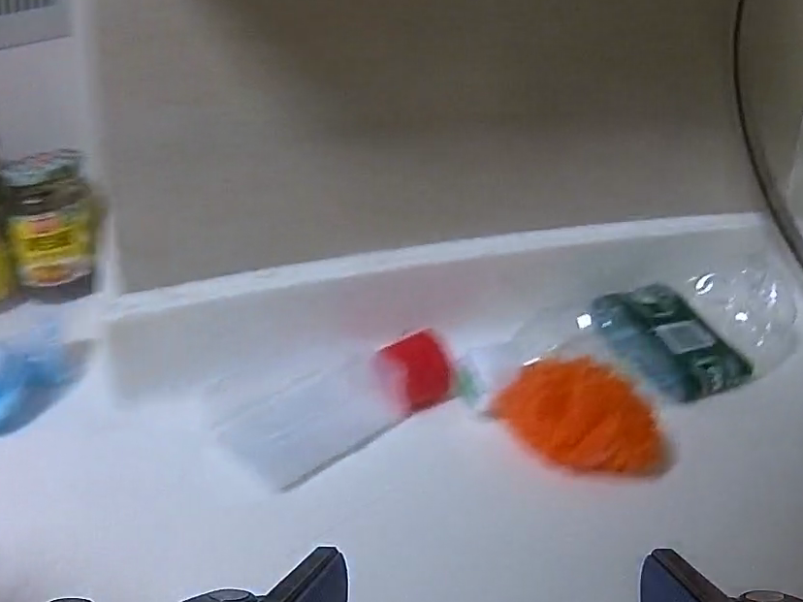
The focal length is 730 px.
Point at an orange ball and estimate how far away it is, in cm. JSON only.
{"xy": [584, 422], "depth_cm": 31.3}
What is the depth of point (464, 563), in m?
0.281
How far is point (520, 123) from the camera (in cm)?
38.3
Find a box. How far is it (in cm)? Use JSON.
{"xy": [303, 422], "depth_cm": 34.9}
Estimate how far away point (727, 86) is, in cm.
42.7
